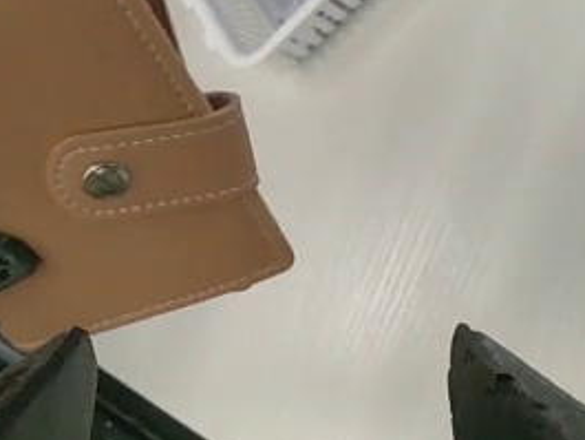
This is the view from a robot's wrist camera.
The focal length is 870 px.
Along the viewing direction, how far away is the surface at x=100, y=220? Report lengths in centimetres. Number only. 19.2
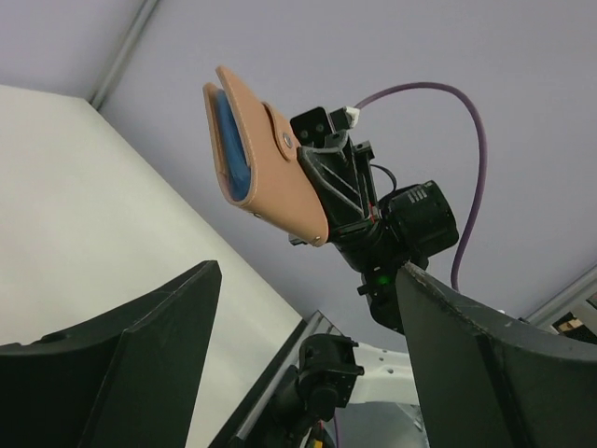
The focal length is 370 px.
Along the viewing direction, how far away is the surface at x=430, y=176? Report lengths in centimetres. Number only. 70.7
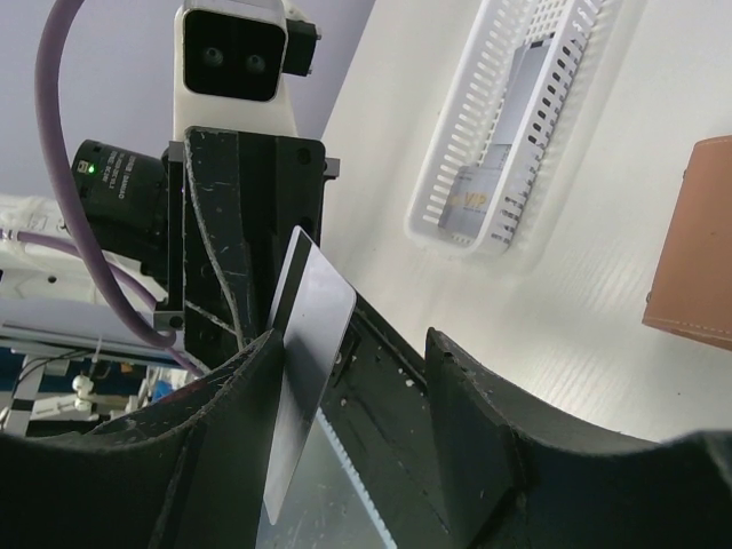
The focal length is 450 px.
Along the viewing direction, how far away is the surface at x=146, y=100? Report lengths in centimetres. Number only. 67.5
